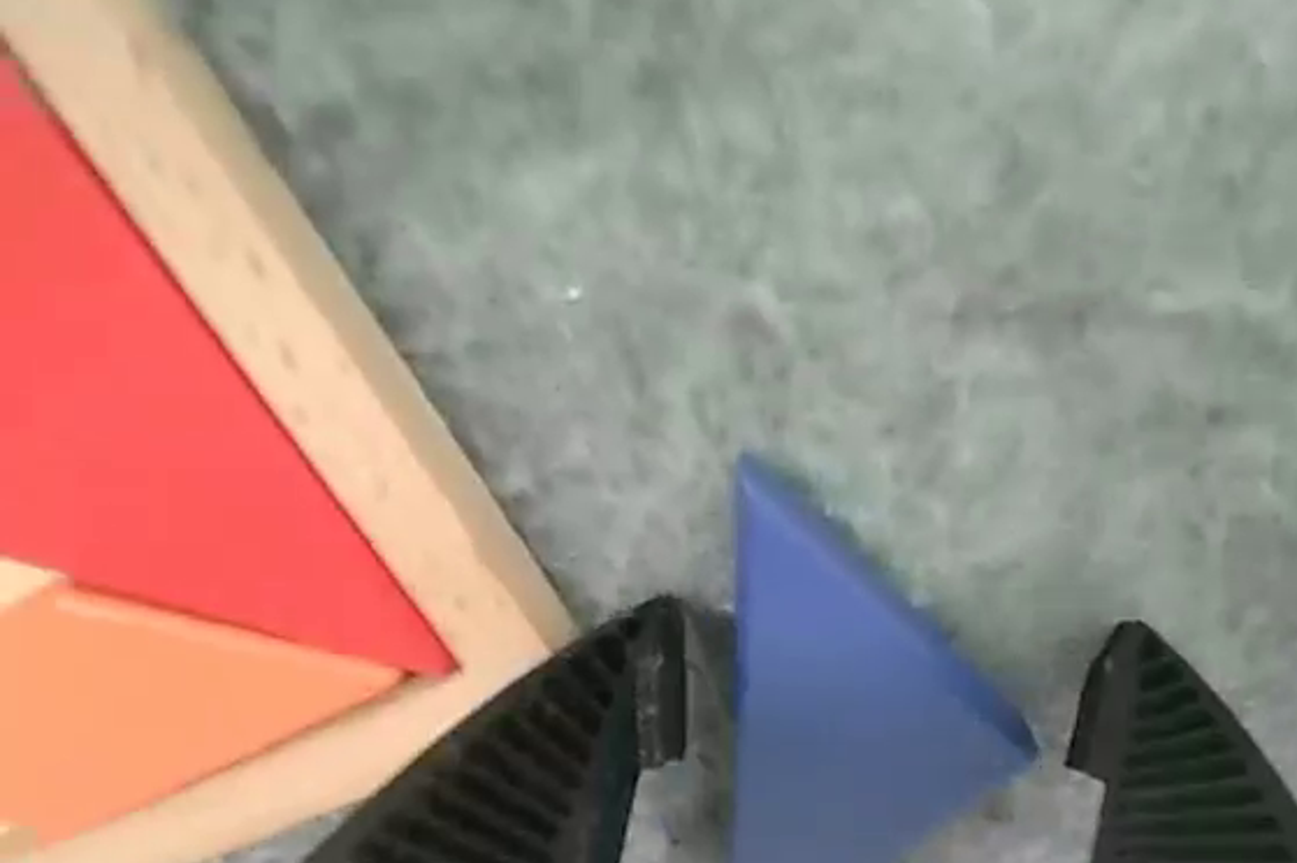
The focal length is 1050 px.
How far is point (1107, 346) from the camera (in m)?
0.113
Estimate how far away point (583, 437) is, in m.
0.115
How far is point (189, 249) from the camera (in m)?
0.100
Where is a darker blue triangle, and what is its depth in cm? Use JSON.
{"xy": [848, 713], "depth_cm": 12.1}
